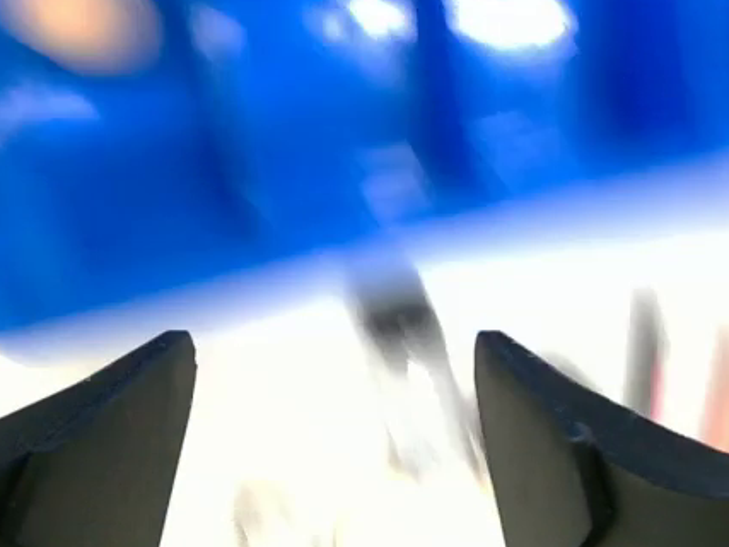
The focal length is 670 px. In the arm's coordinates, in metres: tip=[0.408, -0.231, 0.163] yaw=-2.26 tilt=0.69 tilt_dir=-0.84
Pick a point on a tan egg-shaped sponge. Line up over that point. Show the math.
Tan egg-shaped sponge: pixel (72, 5)
Where the gripper would land: (302, 238)
Offset right in the image ~ -0.085 m
Offset up in the image ~ 0.093 m
Image right, in the arm's axes = (cos(yaw), sin(yaw)) = (cos(-2.26), sin(-2.26)) = (-0.636, -0.772)
Image up, in the arm's axes = (-sin(yaw), cos(yaw)) = (0.772, -0.636)
Move = offset right * image right + offset up * image up = -0.085 * (-0.636, -0.772) + 0.093 * (0.772, -0.636) = (0.126, 0.006) m
Goal = tip + move = (0.408, -0.231) + (0.126, 0.006) = (0.534, -0.225) m
Length of the move = sqrt(0.126**2 + 0.006**2) = 0.126 m
Lined up before the move (within 0.02 m)? 0.126 >= 0.02, so no
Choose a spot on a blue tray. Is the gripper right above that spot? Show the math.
Blue tray: pixel (521, 108)
Where the gripper would land: (302, 238)
Offset right in the image ~ 0.095 m
Offset up in the image ~ 0.055 m
Image right, in the arm's axes = (cos(yaw), sin(yaw)) = (cos(-2.26), sin(-2.26)) = (-0.636, -0.772)
Image up, in the arm's axes = (-sin(yaw), cos(yaw)) = (0.772, -0.636)
Move = offset right * image right + offset up * image up = 0.095 * (-0.636, -0.772) + 0.055 * (0.772, -0.636) = (-0.018, -0.108) m
Goal = tip + move = (0.408, -0.231) + (-0.018, -0.108) = (0.390, -0.339) m
Length of the move = sqrt((-0.018)**2 + (-0.108)**2) = 0.109 m
Lined up (within 0.02 m)? 0.109 >= 0.02, so no
